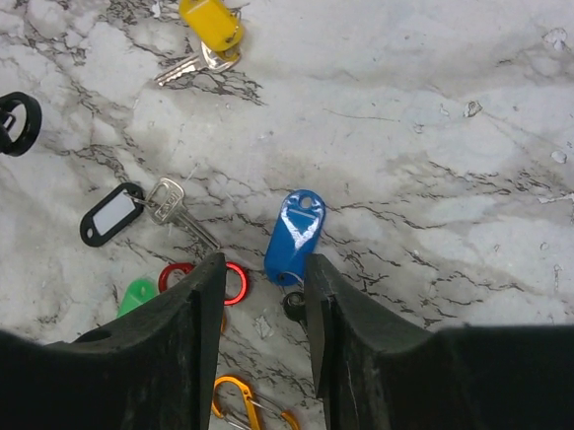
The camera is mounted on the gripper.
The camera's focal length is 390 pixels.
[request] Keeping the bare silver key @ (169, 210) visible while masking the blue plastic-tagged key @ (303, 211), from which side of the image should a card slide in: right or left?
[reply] right
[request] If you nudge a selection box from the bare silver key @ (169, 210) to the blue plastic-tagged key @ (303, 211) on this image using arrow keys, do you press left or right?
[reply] right
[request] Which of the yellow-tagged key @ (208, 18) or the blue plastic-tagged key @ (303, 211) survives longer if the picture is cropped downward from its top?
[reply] the blue plastic-tagged key
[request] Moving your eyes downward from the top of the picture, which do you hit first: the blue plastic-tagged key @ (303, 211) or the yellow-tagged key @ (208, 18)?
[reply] the yellow-tagged key
